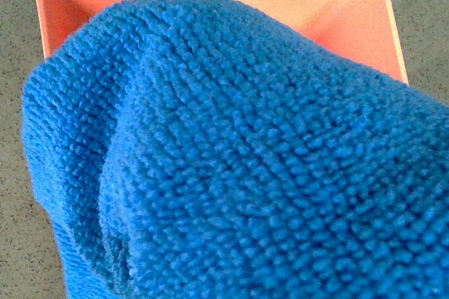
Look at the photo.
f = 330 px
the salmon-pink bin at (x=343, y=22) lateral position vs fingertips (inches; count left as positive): -4.4
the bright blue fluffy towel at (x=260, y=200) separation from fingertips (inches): 1.7
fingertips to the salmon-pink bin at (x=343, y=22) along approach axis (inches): 9.3
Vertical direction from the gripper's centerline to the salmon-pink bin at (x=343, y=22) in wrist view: up
